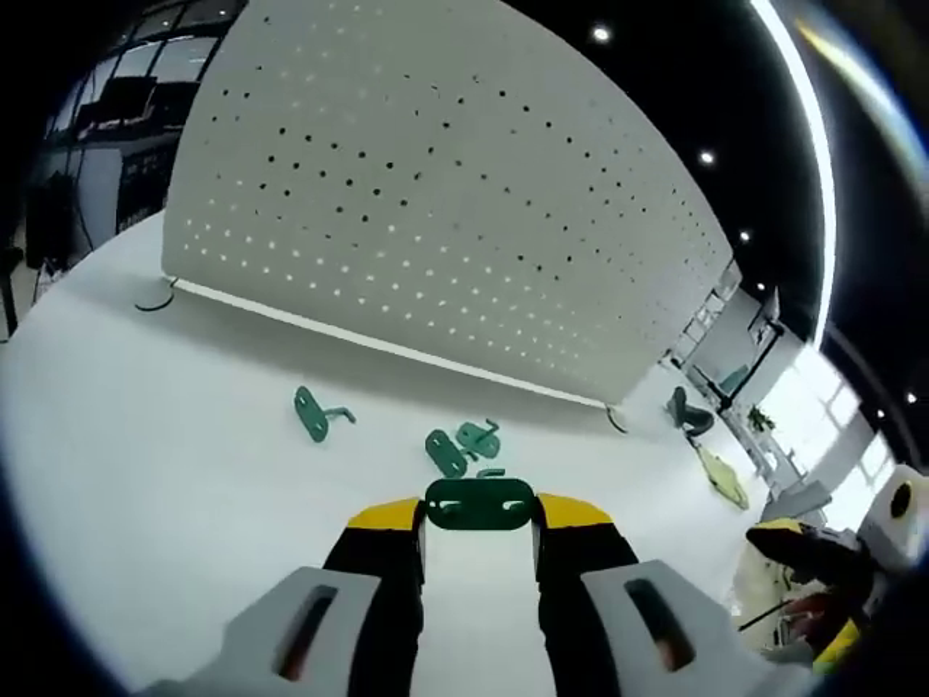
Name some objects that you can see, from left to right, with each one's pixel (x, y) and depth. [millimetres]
- yellow-green object: [314, 418]; 196 mm
- yellow-green object: [444, 453]; 238 mm
- white pegboard: [447, 179]; 234 mm
- yellow-green object: [457, 504]; 103 mm
- yellow-green object: [472, 437]; 283 mm
- dark gray plastic object: [694, 421]; 689 mm

